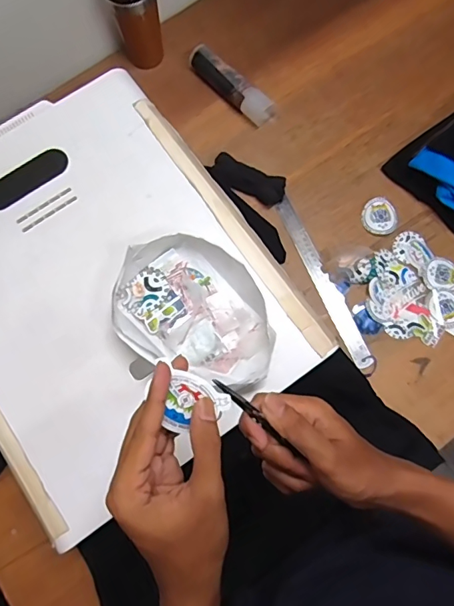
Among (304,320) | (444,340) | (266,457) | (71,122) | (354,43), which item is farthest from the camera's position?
(354,43)

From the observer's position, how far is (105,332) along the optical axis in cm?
55.9

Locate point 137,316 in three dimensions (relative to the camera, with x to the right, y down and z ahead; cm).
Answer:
(-10.8, 1.6, 54.8)

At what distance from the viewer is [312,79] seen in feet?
2.742

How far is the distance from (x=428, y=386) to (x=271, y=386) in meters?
0.313

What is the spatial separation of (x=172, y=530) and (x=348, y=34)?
934 millimetres

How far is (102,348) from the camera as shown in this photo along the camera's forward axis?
55.5 cm

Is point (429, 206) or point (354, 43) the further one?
point (354, 43)

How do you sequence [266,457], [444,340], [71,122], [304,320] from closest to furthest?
[266,457] → [304,320] → [71,122] → [444,340]

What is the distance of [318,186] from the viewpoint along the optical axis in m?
0.788

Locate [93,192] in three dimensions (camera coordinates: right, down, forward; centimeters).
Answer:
(-17.7, -14.5, 60.1)

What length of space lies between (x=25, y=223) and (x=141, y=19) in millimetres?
418

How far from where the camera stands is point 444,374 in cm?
70.7

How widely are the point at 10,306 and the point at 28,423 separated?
14.7 cm

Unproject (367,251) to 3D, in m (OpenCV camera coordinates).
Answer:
(0.225, -0.083, 0.729)

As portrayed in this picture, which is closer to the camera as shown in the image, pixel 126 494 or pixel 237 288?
pixel 126 494

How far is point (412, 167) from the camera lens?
736 mm

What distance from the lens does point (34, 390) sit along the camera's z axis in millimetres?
548

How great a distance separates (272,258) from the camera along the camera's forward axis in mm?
593

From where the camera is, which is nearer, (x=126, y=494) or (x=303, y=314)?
(x=126, y=494)

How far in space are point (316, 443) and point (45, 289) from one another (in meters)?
0.400

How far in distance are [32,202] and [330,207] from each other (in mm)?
471

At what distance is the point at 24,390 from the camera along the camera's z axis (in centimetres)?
54.7
